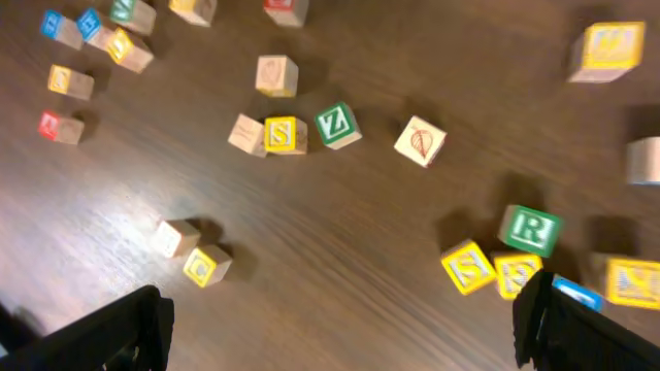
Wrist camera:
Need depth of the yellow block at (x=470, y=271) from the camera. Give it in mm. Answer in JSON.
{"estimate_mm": 258}
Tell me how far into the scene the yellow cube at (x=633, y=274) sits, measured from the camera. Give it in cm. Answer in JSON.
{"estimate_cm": 22.6}
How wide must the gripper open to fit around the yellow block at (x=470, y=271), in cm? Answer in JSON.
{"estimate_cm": 3.1}
